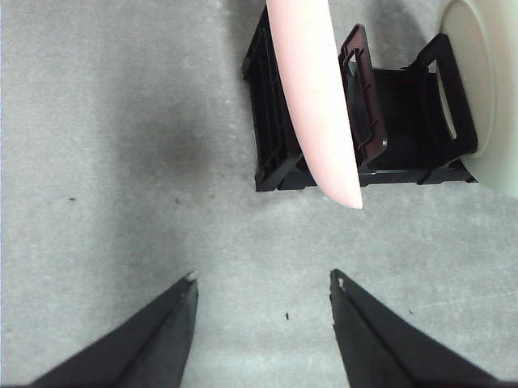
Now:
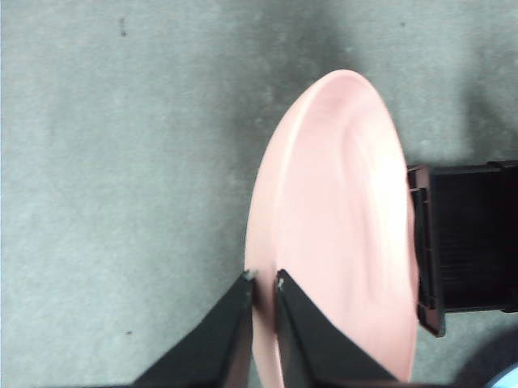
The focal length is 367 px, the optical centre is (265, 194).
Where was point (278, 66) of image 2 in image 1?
out of view
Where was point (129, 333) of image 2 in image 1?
[71, 199]
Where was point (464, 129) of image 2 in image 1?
[374, 50]
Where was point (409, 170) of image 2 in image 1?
[341, 49]
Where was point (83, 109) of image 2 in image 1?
out of view
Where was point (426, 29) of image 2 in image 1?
out of view
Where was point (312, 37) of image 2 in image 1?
out of view
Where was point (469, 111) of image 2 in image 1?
[375, 37]
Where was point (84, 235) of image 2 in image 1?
[23, 97]
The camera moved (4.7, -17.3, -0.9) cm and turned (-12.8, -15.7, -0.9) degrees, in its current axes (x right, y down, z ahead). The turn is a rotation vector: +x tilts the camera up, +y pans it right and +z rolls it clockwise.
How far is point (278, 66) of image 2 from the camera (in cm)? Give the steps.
Same point in image 1: out of view, so can't triangulate
Depth by eye: about 31.0 cm
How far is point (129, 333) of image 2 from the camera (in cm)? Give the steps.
Same point in image 1: (71, 199)
Lens distortion: small
Corrected for the turn = (71, 199) rotated by (12.8, 15.7, 0.9) degrees = (184, 117)
Shift in y = 117 - 333 = -216 px
Pixels from centre = 117 - 194 = -77 px
Depth = (focal length * move down - pixels from centre * move ahead) / shift = (367 * (-17.3) - (-77) * (-0.9)) / (-216) = (-6349.1 - 69.3) / (-216) = -6418.4 / (-216) = 29.7 cm
